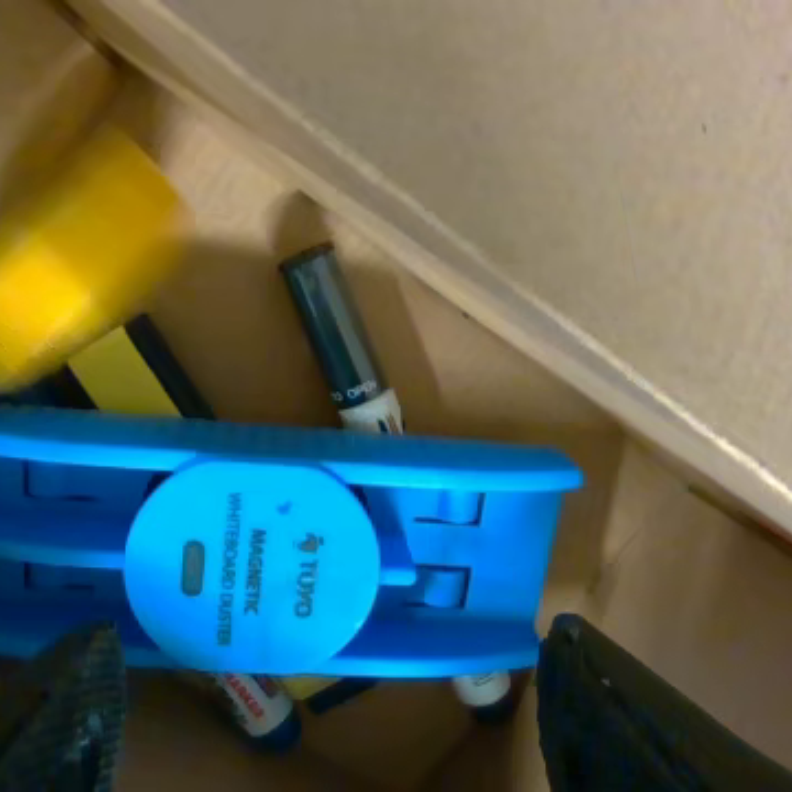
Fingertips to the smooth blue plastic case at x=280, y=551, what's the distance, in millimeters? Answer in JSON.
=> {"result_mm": 55}
